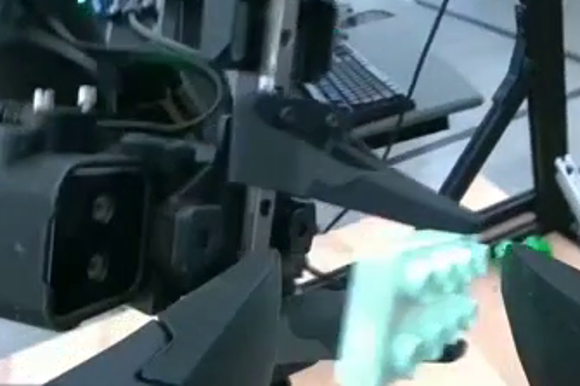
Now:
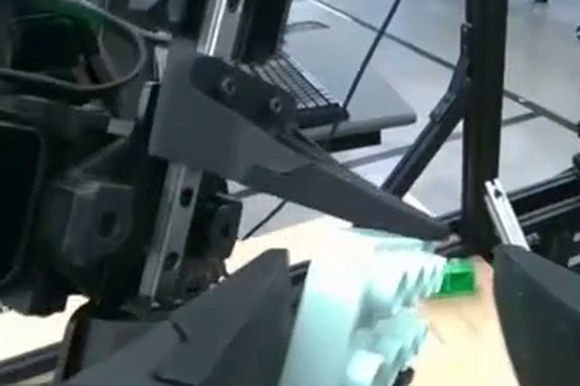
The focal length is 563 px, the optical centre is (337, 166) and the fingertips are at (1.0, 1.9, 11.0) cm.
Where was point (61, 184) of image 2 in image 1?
[164, 210]
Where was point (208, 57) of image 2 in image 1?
[268, 94]
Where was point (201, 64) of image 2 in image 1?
[263, 101]
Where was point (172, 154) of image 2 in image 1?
[247, 180]
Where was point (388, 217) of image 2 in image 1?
[433, 216]
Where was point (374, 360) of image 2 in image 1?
[413, 341]
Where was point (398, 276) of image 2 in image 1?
[425, 274]
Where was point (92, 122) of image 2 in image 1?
[183, 155]
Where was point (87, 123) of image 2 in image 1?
[179, 157]
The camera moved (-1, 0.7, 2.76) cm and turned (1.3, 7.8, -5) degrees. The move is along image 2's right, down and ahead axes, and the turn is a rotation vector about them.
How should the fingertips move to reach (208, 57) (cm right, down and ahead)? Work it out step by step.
Match in image 1: (268, 94)
Lens distortion: small
With the camera's turn undone = (268, 94) rotated by (-1.3, -7.8, 5) degrees = (195, 96)
Disparity in y = 96 - 57 = 39 px
Pixels from centre = 96 - 166 = -70 px
Depth = (focal length · move down - pixels from centre · move ahead) / disparity = (563 · 0.7 - (-70) · 2.76) / 39 = (394.1 - (-193.2)) / 39 = 587.3 / 39 = 15.1 cm
Right of the camera = (x - centre x) · depth / focal length = (208 - 337) · 15.1 / 563 = -3.5 cm
Down from the camera = (y - centre y) · depth / focal length = (57 - 166) · 15.1 / 563 = -2.9 cm
From the fingertips = (right, down, depth) - fingertips = (-3.5, -2.9, 15.1) - (1.0, 1.9, 11.0) = (-4.5, -4.8, 4.1) cm
Is that point where the fingertips would close? no
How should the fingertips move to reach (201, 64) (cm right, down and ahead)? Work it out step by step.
Match in image 1: (263, 101)
Lens distortion: small
With the camera's turn undone = (263, 101) rotated by (-1.3, -7.8, 5) degrees = (189, 103)
Disparity in y = 103 - 64 = 39 px
Pixels from centre = 103 - 166 = -63 px
Depth = (focal length · move down - pixels from centre · move ahead) / disparity = (563 · 0.7 - (-63) · 2.76) / 39 = (394.1 - (-173.88)) / 39 = 567.98 / 39 = 14.6 cm
Right of the camera = (x - centre x) · depth / focal length = (201 - 337) · 14.6 / 563 = -3.5 cm
Down from the camera = (y - centre y) · depth / focal length = (64 - 166) · 14.6 / 563 = -2.6 cm
From the fingertips = (right, down, depth) - fingertips = (-3.5, -2.6, 14.6) - (1.0, 1.9, 11.0) = (-4.5, -4.5, 3.6) cm
Is that point where the fingertips would close? no
